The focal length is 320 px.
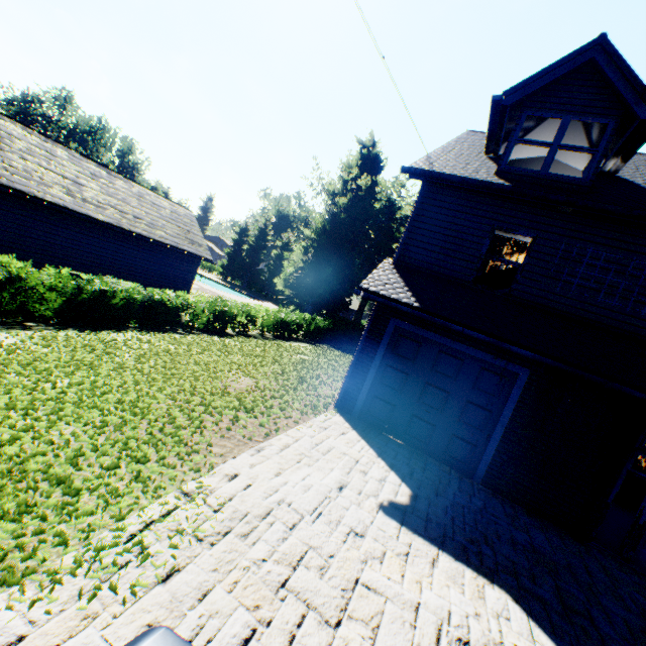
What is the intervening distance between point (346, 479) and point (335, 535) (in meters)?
1.48

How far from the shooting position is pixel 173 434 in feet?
17.2

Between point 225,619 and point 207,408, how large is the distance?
4.01 m

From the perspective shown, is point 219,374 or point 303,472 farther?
point 219,374

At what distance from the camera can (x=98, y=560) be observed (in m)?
3.01

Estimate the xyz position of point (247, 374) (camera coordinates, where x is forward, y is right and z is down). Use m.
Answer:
(10.08, -2.35, 1.62)

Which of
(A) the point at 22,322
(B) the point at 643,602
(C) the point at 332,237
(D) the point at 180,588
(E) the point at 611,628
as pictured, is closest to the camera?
(D) the point at 180,588

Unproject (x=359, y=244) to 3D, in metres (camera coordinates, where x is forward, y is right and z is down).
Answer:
(43.00, 4.90, -10.41)

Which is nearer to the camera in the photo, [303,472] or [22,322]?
[303,472]

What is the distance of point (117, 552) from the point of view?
10.2ft

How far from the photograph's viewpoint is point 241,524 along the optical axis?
154 inches

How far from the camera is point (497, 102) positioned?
791cm

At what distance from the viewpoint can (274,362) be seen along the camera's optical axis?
1235 centimetres

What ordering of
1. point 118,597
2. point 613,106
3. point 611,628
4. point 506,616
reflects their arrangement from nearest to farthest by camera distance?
1. point 118,597
2. point 506,616
3. point 611,628
4. point 613,106

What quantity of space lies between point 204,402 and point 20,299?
6.68 m

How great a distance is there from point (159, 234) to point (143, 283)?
2505 mm

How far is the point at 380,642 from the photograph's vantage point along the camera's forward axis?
3.14m

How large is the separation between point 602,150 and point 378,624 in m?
10.1

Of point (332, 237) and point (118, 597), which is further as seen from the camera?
point (332, 237)

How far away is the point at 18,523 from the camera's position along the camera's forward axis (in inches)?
120

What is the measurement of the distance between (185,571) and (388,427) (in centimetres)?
643

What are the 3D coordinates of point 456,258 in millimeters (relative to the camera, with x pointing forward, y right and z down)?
(8367, 3465, -1660)

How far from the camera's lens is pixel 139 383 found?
731cm
